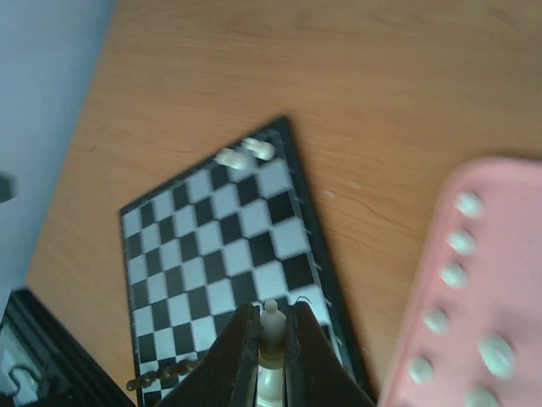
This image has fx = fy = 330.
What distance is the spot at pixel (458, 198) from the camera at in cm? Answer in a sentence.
It's about 25.2 cm away.
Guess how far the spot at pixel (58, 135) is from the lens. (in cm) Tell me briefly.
Roughly 63.1 cm from the viewpoint.
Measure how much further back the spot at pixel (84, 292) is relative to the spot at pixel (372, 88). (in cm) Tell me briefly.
Just about 19.5 cm.
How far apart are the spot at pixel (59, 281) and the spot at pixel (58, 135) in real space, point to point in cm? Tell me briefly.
approx 27.9 cm
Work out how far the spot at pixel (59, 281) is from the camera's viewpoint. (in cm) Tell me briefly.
About 55.0 cm.
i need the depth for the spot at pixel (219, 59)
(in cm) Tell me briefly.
Somewhere near 42.7 cm.
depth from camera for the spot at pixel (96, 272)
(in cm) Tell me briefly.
Depth: 49.7 cm.
